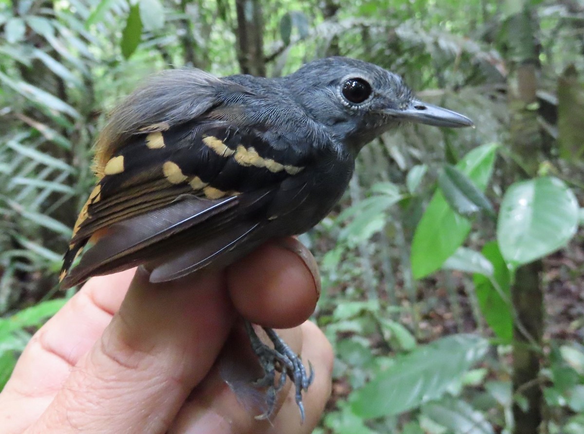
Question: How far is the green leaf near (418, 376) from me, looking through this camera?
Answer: 500 millimeters.

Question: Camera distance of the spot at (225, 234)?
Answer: 382 millimeters.

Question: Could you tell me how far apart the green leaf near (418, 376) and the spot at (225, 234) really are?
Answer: 245 millimeters.

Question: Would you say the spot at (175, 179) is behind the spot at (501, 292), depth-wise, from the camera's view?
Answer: No.

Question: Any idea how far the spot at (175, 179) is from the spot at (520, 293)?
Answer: 365 millimeters.

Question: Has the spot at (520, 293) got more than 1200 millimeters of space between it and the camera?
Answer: No.

